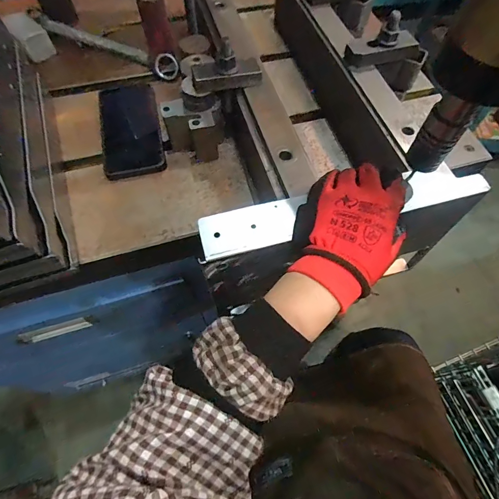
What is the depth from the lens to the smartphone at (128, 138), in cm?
46.7
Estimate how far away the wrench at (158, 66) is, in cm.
54.2
